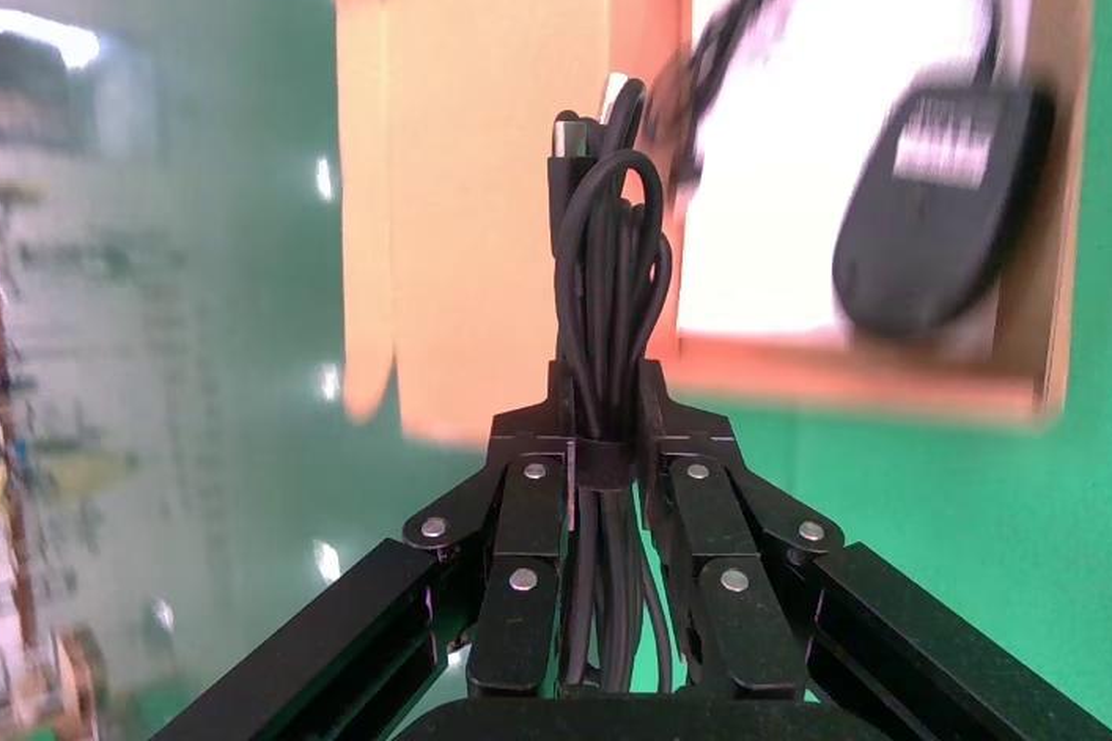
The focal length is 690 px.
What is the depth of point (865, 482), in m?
0.292
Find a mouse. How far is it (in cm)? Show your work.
Location: (930, 206)
Opposite edges: (889, 339), (988, 77)
Size in the image = sqrt((988 - 889)^2 + (339 - 77)^2) = 280 px
Physical size ≈ 9.5 cm
Distance = focal length * physical size / size in the image = 690 * 9.5 / 280 = 23.4 cm
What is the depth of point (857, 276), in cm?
26.7
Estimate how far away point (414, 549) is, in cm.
10.3
